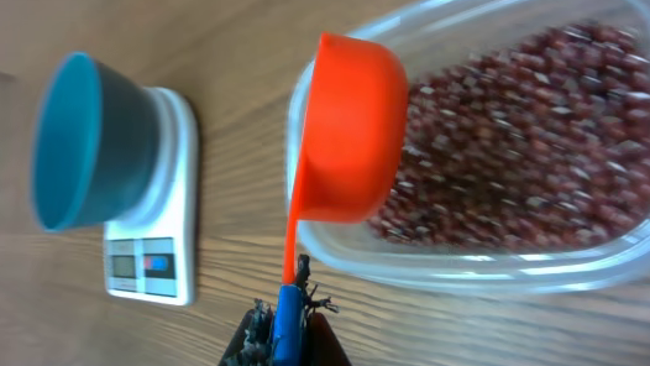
does the surface at 335,126 exceed 20 cm in distance from the camera
Write 1 for yes and 0 for no. 0
If you measured from the camera, how much farther would the surface at 388,200 be than the surface at 518,83? roughly 3.4 cm
How far is the surface at 481,174 from me, looking through this camera? roughly 20.1 cm
Is it more than 69 cm from the camera to the surface at 177,362? Write 1 for yes and 0 for no. 0
Could you check if the surface at 163,120 is closer to the camera than 24 cm? Write 1 for yes and 0 for no. 0
Need depth of the surface at 38,208 from the camera. roughly 37.6 cm
What distance separates the surface at 38,208 from the surface at 518,83? roughly 42.1 cm
